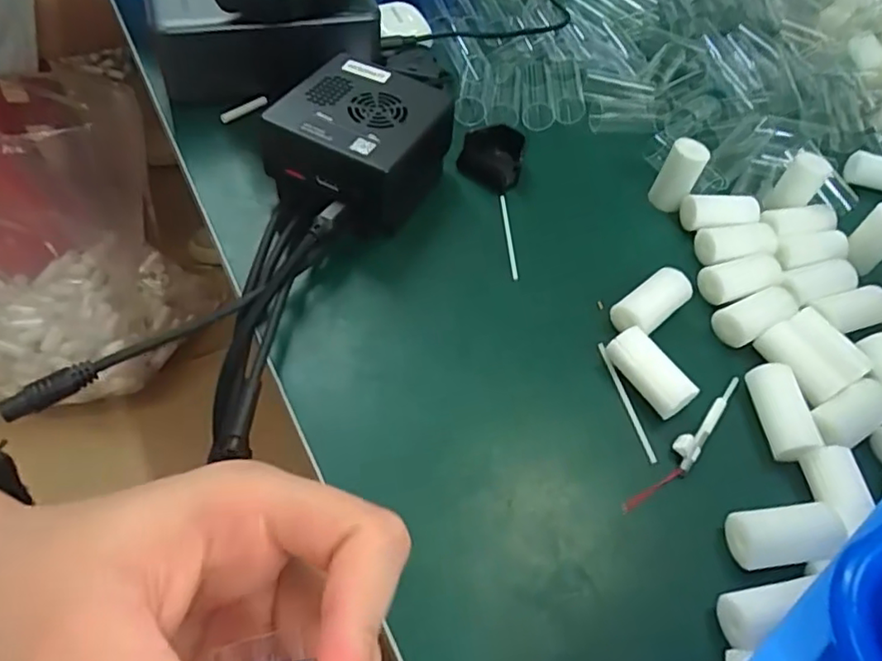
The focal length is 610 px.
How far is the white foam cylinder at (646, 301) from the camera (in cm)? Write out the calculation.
Edge pixels: (616, 331), (686, 276)
Actual size ≈ 4.4 cm
Size in pixels = √((686 - 616)² + (331 - 276)²) = 89 px
Depth = focal length · actual size / size in pixels = 610 · 4.4 / 89 = 30.2 cm
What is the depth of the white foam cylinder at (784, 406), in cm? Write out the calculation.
Edge pixels: (760, 365), (800, 458)
Actual size ≈ 4.5 cm
Size in pixels = √((800 - 760)² + (458 - 365)²) = 101 px
Depth = focal length · actual size / size in pixels = 610 · 4.5 / 101 = 27.2 cm
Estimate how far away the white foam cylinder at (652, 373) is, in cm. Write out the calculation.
Edge pixels: (619, 333), (685, 407)
Actual size ≈ 4.5 cm
Size in pixels = √((685 - 619)² + (407 - 333)²) = 99 px
Depth = focal length · actual size / size in pixels = 610 · 4.5 / 99 = 27.7 cm
